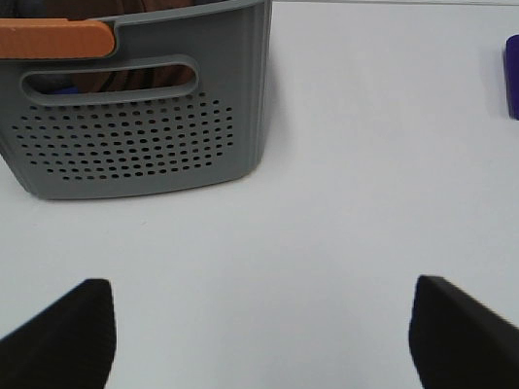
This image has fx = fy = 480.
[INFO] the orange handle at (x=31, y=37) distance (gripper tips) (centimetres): 25.9
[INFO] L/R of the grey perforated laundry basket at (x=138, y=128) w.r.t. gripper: left
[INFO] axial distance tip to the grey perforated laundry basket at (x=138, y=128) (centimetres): 27.9
